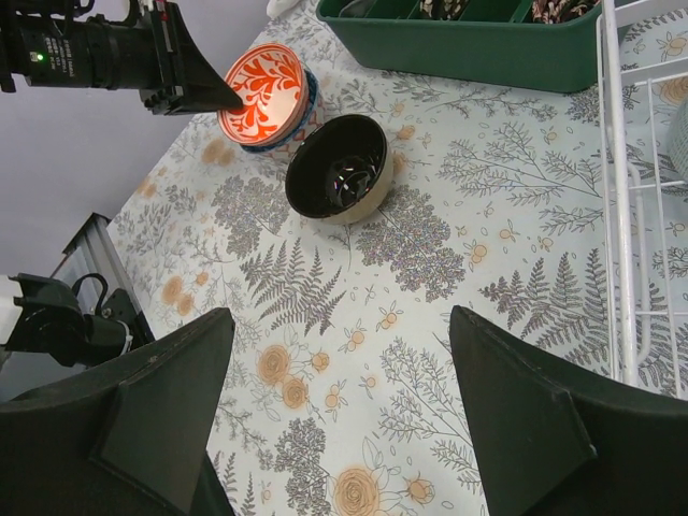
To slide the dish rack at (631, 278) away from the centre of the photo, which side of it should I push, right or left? Left.
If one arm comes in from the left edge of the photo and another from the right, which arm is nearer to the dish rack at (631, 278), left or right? Right.
